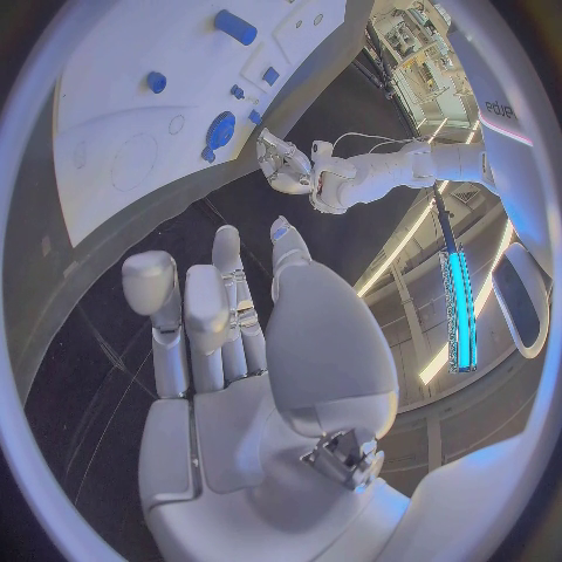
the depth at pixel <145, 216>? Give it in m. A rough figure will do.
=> 0.21
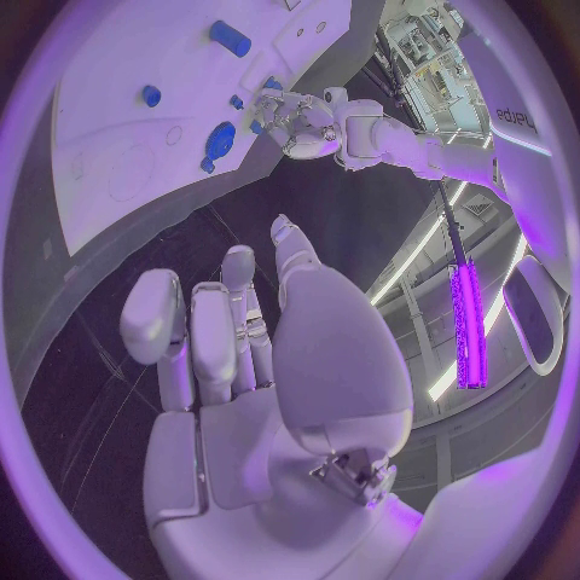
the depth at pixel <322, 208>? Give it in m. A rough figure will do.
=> 1.04
